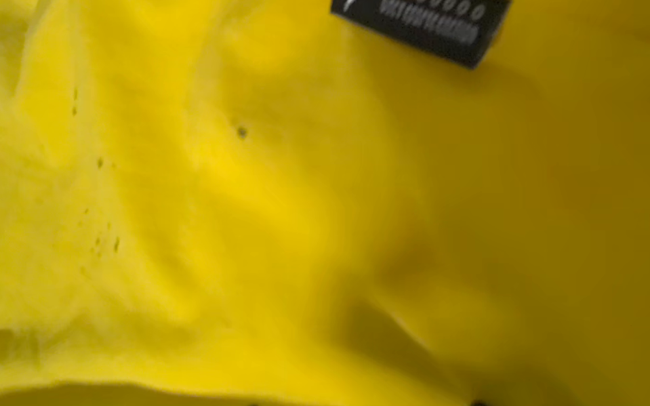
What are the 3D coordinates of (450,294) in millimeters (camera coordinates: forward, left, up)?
(94, -26, -17)

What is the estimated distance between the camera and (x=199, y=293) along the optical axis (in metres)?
0.12

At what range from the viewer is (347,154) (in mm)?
99

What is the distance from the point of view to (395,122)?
95mm

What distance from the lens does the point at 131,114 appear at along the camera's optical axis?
0.428 feet

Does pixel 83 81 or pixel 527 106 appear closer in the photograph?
pixel 527 106

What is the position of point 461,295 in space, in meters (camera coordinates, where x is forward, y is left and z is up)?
(0.093, -0.028, -0.017)

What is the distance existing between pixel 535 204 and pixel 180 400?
0.351 feet

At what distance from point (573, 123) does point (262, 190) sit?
0.222 feet

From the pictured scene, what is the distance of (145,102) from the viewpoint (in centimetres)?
12.9

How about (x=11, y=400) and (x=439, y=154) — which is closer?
(x=439, y=154)

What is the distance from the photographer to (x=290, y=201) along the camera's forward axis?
0.348ft

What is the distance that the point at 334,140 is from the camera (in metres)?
0.10

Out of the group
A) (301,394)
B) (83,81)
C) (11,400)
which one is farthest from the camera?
(11,400)

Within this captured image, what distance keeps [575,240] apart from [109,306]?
0.13 metres

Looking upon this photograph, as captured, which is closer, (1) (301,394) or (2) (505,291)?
(2) (505,291)

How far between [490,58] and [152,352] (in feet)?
0.37

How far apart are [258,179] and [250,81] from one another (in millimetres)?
22

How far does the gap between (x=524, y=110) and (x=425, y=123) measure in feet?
0.06

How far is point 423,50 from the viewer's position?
0.298 feet

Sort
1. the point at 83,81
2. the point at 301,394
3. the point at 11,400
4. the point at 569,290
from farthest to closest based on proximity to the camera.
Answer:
the point at 11,400 > the point at 83,81 > the point at 301,394 > the point at 569,290

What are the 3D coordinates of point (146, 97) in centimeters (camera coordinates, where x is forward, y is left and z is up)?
(12.9, 4.9, 2.8)

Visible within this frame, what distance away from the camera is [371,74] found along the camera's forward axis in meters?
0.10
